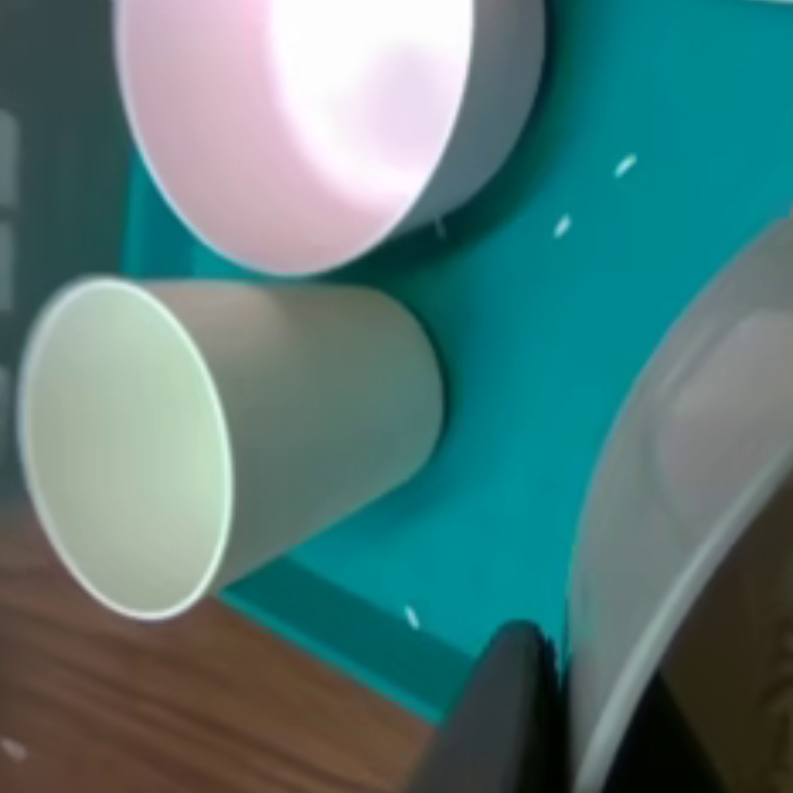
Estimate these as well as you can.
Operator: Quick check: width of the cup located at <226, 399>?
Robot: 67 mm.
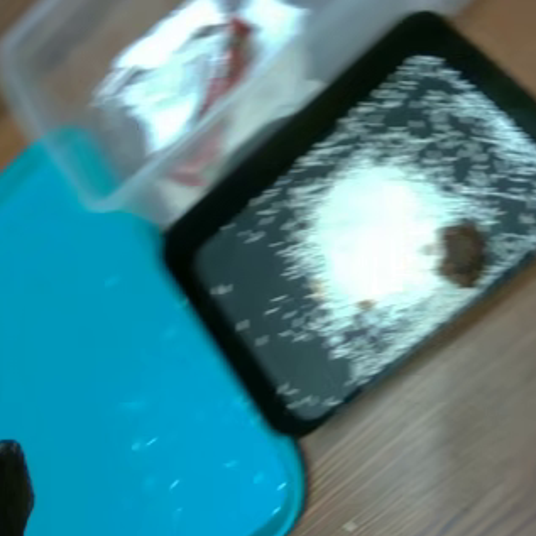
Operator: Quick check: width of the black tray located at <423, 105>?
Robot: 186 mm.
